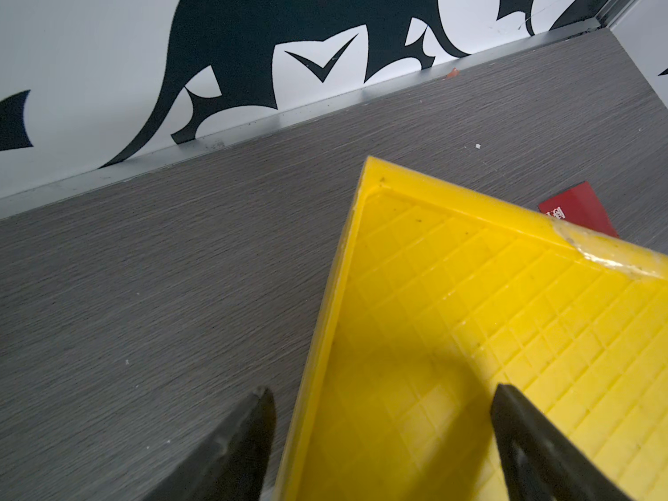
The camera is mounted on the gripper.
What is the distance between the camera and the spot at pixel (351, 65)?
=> 14.3 in.
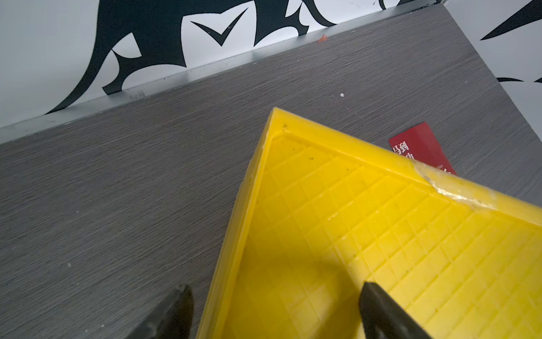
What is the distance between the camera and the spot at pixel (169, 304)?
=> 3.3 in.
